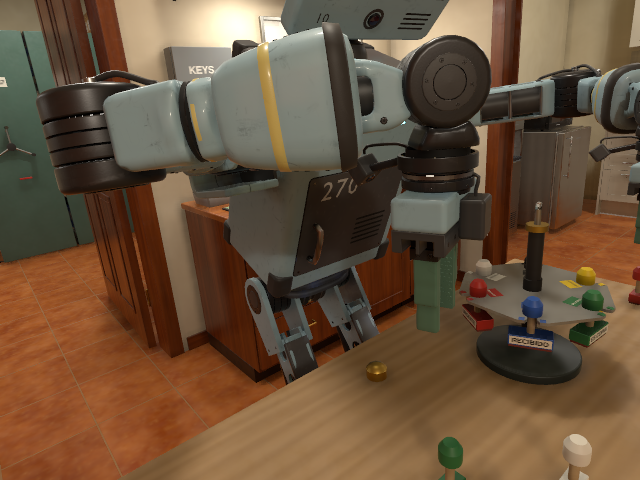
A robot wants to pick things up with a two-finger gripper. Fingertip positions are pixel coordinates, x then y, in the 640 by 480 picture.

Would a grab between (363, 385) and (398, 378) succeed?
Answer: No

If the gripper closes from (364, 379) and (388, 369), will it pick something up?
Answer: Yes

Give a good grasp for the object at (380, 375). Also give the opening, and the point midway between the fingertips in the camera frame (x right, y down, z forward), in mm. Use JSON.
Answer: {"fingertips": [[359, 378], [392, 371]], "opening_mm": 50, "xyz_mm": [80, 191, 608]}

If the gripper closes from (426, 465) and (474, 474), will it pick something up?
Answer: Yes

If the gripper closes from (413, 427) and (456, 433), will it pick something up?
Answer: No

